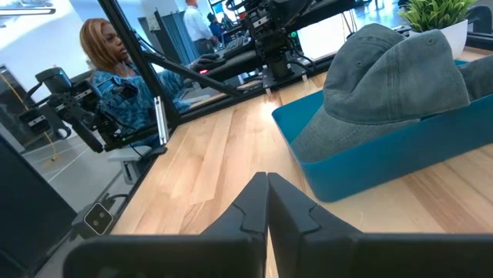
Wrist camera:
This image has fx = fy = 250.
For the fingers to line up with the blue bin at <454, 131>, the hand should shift 0.218 meters right.
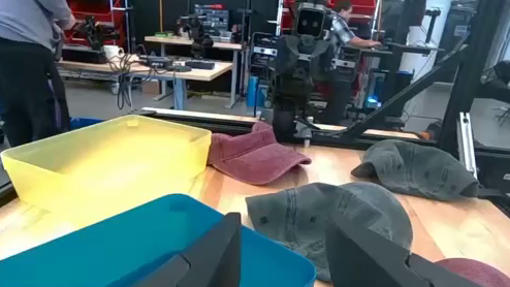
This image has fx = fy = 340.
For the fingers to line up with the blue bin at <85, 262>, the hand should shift 0.166 meters left.
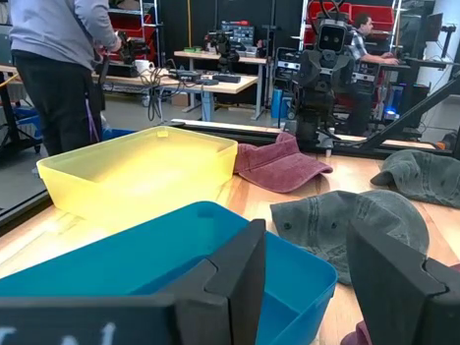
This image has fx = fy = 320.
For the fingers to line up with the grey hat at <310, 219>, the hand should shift 0.030 meters right.
